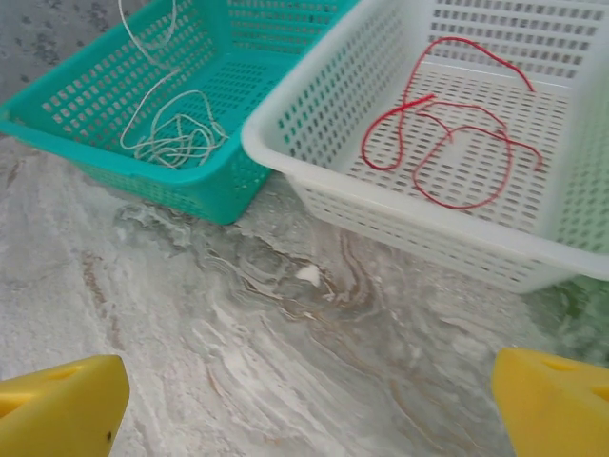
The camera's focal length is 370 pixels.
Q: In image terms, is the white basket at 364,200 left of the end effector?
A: no
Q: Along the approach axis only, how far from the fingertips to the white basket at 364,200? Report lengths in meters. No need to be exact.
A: 0.13 metres
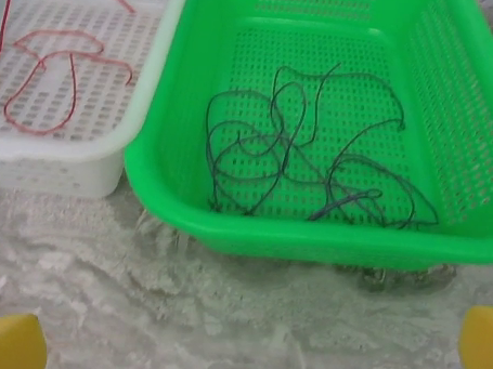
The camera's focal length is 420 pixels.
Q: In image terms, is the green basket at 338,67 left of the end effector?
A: no
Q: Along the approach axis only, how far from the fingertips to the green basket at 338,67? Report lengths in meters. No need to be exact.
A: 0.39 metres
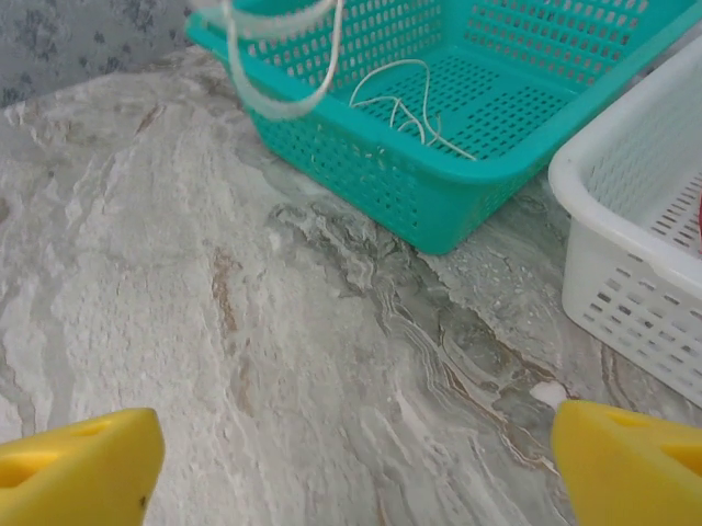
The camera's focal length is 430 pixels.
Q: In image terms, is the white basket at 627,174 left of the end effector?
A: no
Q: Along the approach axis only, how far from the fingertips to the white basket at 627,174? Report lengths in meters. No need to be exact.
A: 0.19 metres
